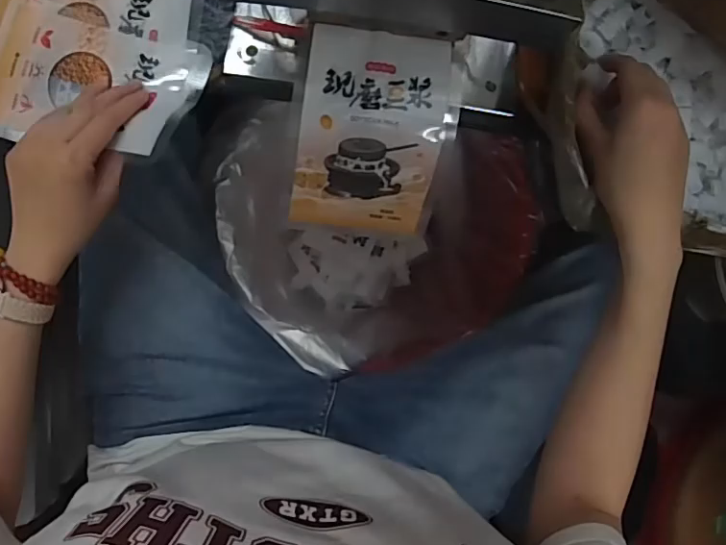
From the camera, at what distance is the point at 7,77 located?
362 mm

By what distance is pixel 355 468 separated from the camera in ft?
1.220

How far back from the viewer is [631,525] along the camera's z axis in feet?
2.436

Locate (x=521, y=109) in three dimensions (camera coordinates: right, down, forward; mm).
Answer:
(123, -120, 426)

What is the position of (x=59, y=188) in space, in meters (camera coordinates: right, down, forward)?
(-0.188, -0.049, 0.330)

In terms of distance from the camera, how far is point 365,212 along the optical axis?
0.425 meters

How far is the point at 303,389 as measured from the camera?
549 millimetres

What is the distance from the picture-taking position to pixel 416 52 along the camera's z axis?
36.5 centimetres

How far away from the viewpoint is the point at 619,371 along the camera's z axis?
14.21 inches

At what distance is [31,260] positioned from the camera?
13.53 inches

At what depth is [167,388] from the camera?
48.6cm

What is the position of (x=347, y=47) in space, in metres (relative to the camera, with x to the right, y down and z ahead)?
(-0.007, -0.144, 0.362)
